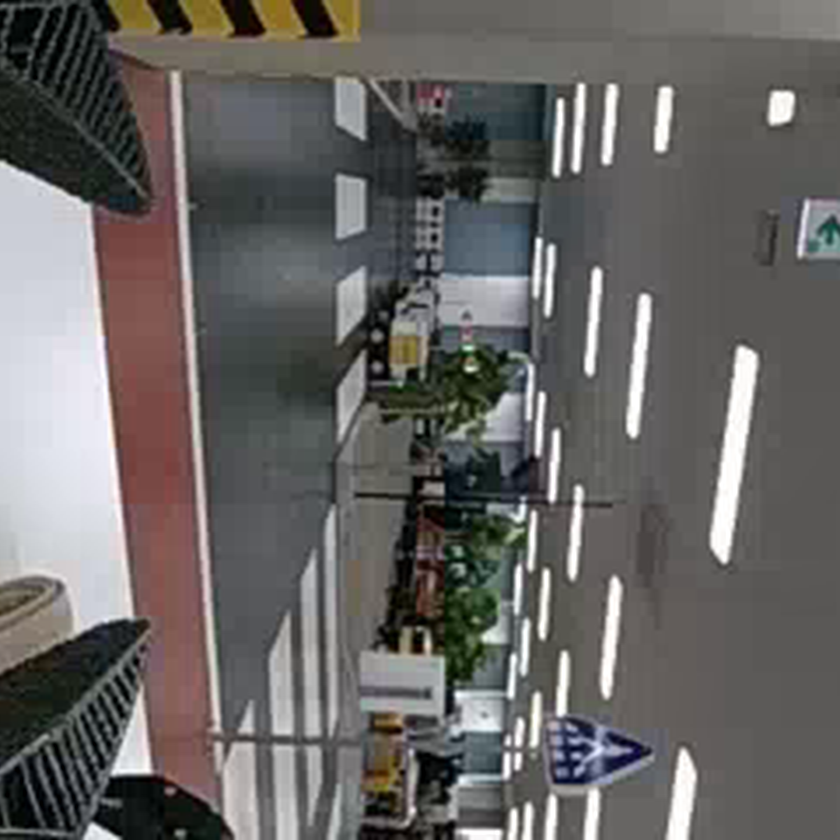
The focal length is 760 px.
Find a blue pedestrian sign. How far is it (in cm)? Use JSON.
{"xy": [596, 757], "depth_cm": 335.2}
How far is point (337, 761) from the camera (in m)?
7.368
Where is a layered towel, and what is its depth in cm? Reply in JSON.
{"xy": [8, 624], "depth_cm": 41.9}
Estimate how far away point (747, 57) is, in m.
2.178
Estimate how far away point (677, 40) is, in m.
1.992
